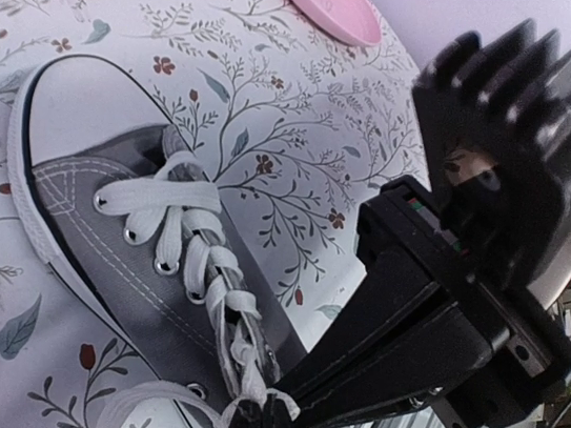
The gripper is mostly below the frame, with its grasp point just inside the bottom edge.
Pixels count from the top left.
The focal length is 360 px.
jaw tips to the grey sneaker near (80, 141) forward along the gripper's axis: 6.1 centimetres
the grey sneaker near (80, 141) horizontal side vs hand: Left
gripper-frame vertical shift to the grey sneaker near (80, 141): 6.6 centimetres up
